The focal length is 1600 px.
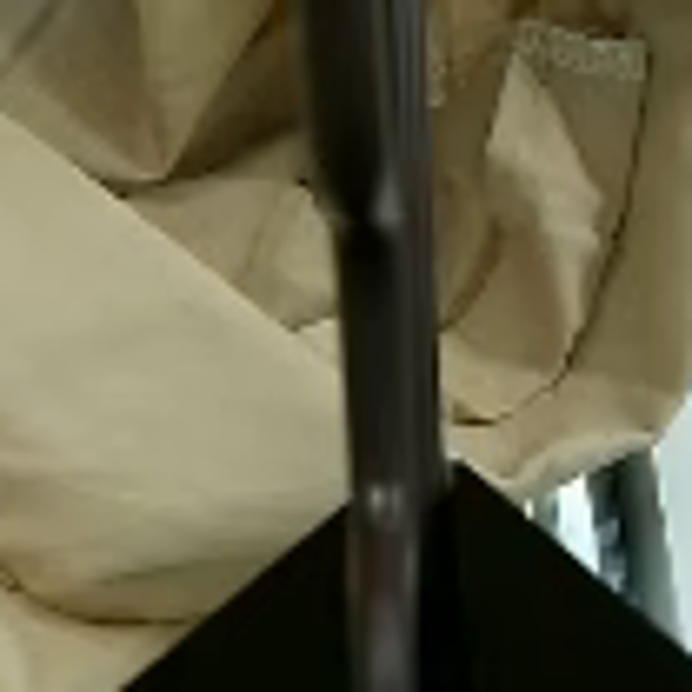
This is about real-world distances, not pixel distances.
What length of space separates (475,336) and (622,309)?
3.1 cm

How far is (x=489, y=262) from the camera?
0.305 m

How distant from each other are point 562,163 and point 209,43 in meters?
0.068

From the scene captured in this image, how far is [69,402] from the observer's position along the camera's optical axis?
9.62 inches

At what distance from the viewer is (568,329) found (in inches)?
11.44

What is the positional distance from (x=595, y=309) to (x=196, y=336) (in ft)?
0.278

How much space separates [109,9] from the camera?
11.64 inches

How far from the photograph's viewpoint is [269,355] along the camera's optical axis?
0.798ft

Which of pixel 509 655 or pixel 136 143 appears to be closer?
pixel 509 655

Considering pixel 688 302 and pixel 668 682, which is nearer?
pixel 668 682

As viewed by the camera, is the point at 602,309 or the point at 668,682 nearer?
the point at 668,682

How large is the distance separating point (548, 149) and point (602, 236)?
1.9 centimetres

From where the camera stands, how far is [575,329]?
29.1 centimetres

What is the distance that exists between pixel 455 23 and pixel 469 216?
0.043 metres

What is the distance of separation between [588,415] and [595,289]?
0.024 metres

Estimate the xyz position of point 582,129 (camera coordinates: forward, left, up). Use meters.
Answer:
(0.295, -0.044, 0.040)

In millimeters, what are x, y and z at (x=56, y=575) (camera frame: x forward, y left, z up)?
(252, 45, -36)

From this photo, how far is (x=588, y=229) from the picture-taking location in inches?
11.48

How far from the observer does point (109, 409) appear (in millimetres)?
245

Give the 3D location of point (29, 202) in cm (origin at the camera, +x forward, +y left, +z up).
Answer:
(24.6, 4.9, 2.2)

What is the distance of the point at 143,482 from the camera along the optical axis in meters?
0.246
